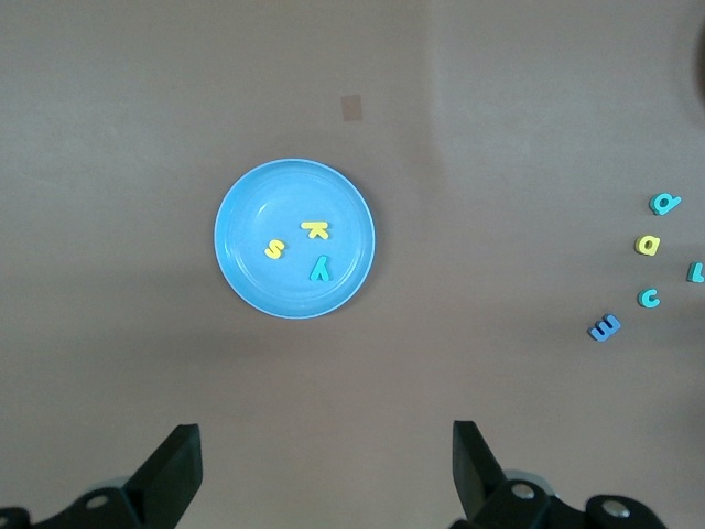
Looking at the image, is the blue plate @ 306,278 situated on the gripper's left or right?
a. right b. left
b. left

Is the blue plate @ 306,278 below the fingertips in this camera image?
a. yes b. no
b. no

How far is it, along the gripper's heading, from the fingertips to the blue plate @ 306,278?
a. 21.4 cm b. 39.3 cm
b. 39.3 cm

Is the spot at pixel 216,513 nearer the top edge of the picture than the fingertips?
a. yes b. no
b. no

